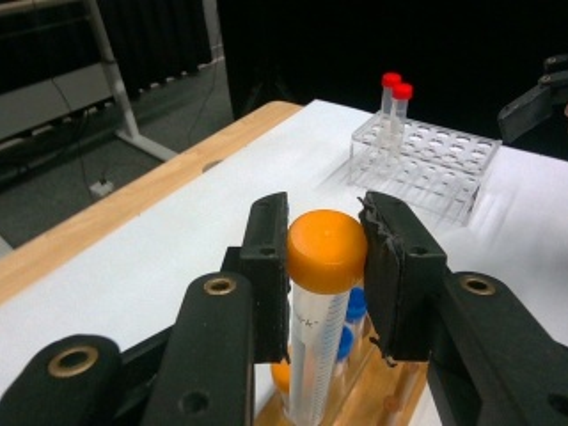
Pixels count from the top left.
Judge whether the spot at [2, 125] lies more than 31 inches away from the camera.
yes
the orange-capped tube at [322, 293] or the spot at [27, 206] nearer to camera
orange-capped tube at [322, 293]
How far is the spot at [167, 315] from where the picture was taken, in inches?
14.2
